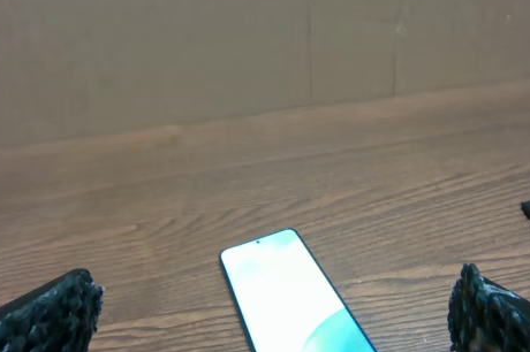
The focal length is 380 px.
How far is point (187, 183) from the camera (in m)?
0.46
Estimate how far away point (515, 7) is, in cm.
62.0
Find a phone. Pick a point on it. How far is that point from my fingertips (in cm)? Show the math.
Where the fingertips would meet: at (276, 290), depth ≈ 9.5 cm
Phone: at (303, 328), depth ≈ 26.5 cm
Ahead = object depth − fingertip depth = 26.5 − 9.5 = 17.0 cm
Right of the fingertips ≈ 1.8 cm
Down from the fingertips ≈ 8.7 cm
Distance = √(ahead² + right² + down²) = √(17.0² + 1.8² + 8.7²) = 19.2 cm
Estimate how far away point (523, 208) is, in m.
0.37
